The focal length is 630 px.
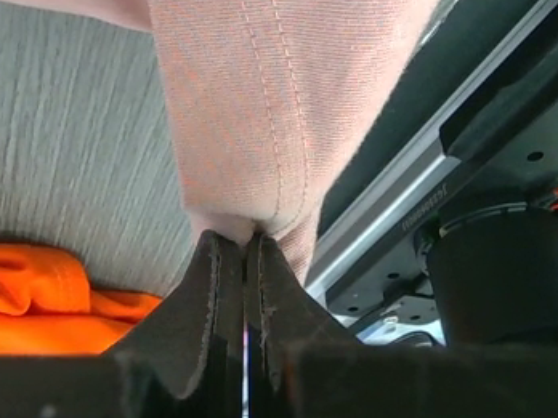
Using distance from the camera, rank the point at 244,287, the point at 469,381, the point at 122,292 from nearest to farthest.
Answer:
the point at 469,381 < the point at 244,287 < the point at 122,292

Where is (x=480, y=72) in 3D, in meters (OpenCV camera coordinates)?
(0.075, -0.051, 0.234)

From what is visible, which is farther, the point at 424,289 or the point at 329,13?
the point at 424,289

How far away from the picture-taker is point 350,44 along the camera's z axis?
0.11m

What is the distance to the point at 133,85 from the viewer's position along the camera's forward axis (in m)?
0.21

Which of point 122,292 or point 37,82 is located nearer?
point 37,82

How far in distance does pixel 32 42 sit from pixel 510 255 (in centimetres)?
18.7

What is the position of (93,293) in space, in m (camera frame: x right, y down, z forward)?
(-0.091, 0.042, 0.310)

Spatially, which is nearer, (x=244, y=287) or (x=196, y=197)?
(x=244, y=287)

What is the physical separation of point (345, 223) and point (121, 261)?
114mm

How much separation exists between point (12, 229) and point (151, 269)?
7.1cm

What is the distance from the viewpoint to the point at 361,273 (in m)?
0.33

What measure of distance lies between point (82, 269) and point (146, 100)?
11.4 cm

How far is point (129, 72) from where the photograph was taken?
20.3 centimetres

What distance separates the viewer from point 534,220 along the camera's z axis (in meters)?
0.25

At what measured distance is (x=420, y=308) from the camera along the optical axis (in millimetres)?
365

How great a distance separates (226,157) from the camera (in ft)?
0.41

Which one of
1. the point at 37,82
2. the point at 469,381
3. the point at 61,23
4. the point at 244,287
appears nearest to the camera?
the point at 469,381

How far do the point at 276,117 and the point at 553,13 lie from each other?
13.7 centimetres

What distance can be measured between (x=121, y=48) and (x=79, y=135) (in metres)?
0.05

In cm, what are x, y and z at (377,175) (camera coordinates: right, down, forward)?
(4.5, -1.6, 29.2)

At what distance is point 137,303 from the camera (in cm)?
32.5

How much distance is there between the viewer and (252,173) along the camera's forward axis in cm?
12.5
